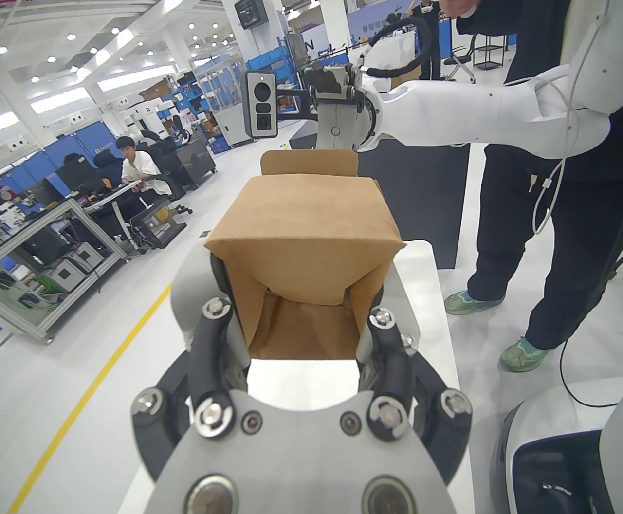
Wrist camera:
Operator: point (143, 178) vs point (101, 361), which is further away
[a] point (101, 361)
[b] point (143, 178)
Robot: b
Operator: point (222, 83) vs point (112, 298), which is further away
[a] point (222, 83)
[b] point (112, 298)
Robot: a
Operator: point (87, 114) vs point (284, 370), which is further away
[a] point (87, 114)
[b] point (284, 370)
Robot: a
Operator: Work out how far point (139, 80) is from the camera's viewpoint.
[a] 4082 cm
[b] 2104 cm
[c] 1085 cm
[d] 559 cm
Robot: d
Operator: what is distance between point (143, 178) and point (222, 83)
[a] 1036 cm
[b] 707 cm
[c] 483 cm
[d] 330 cm
Robot: d
